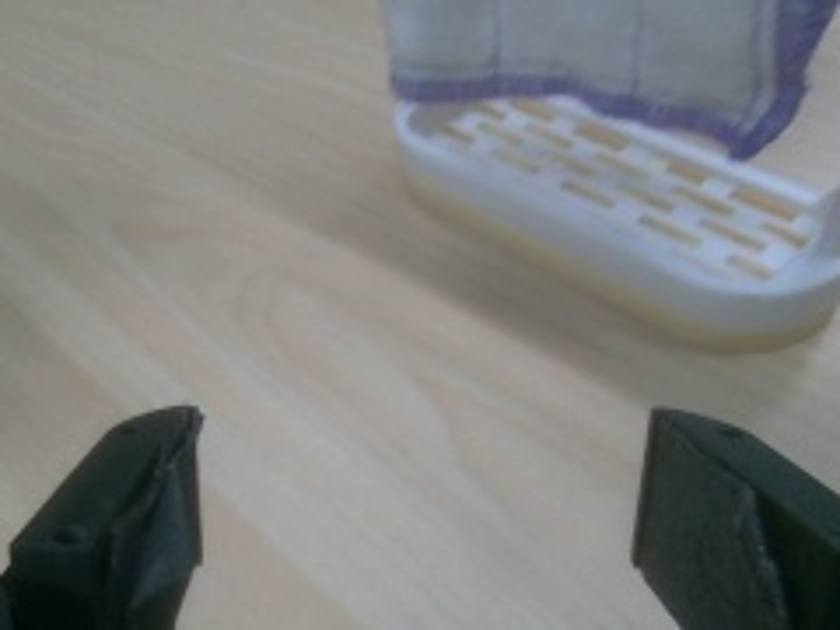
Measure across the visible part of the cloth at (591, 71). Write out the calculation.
Real span ≈ 10.5 cm
Edge pixels: (393, 71), (803, 71)
Span in the image = 803 - 393 = 410 px
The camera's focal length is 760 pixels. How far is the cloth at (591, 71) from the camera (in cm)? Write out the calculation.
Depth = focal length * real span / span in the image = 760 * 10.5 / 410 = 19.5 cm
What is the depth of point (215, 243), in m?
0.300
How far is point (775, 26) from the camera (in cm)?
16.2
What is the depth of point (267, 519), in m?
0.223
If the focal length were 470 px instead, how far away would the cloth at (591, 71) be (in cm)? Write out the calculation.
Depth = focal length * real span / span in the image = 470 * 10.5 / 410 = 12.0 cm
